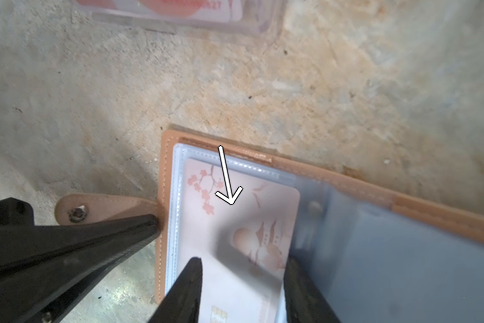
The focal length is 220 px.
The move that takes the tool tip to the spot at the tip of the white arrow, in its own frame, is 1 centimetre to the left, 2 centimetres up and 2 centimetres forward.
